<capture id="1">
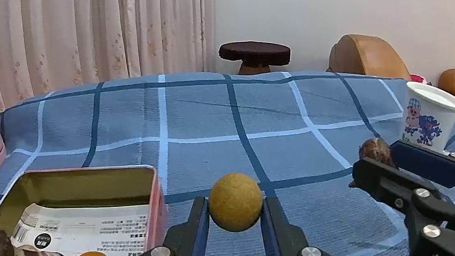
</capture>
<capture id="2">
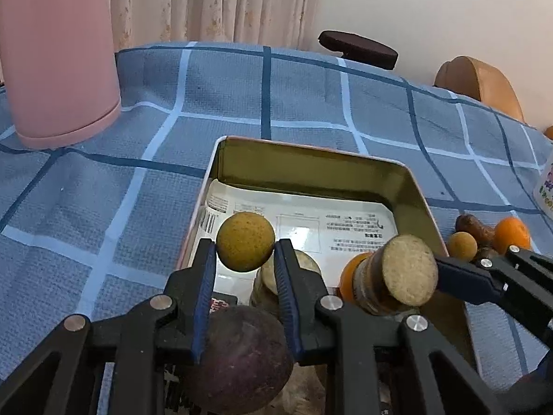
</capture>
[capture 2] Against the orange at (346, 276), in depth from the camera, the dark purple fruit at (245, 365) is closer.
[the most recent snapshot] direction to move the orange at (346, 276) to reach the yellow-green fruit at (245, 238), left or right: left
